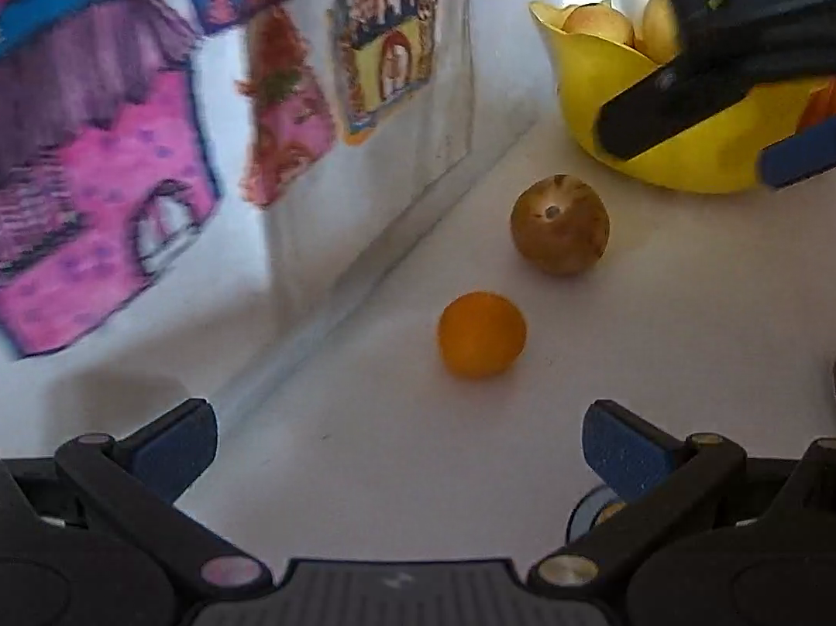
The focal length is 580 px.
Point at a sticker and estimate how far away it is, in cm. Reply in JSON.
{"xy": [383, 17], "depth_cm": 20.9}
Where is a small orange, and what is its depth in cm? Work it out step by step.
Location: (482, 331)
Edge pixels: (471, 292), (492, 375)
Size in pixels = sqrt((492 - 471)^2 + (375 - 292)^2) = 86 px
Real size: about 3.2 cm
Depth = focal length * real size / size in pixels = 580 * 3.2 / 86 = 21.6 cm
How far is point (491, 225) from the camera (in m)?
0.311
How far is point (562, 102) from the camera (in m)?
0.366
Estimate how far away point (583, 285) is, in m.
0.267
